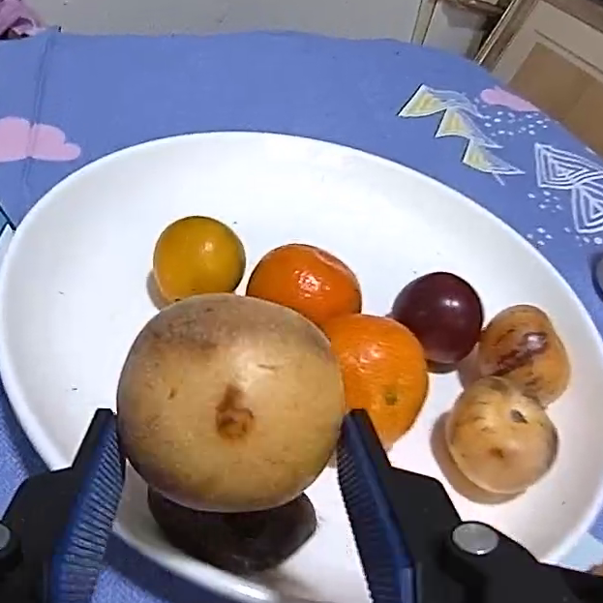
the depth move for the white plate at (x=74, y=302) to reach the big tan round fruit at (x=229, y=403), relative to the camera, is closer
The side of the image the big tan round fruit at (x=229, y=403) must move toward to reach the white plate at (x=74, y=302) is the left.
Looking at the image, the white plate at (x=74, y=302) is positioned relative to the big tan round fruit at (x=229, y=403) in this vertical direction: up.
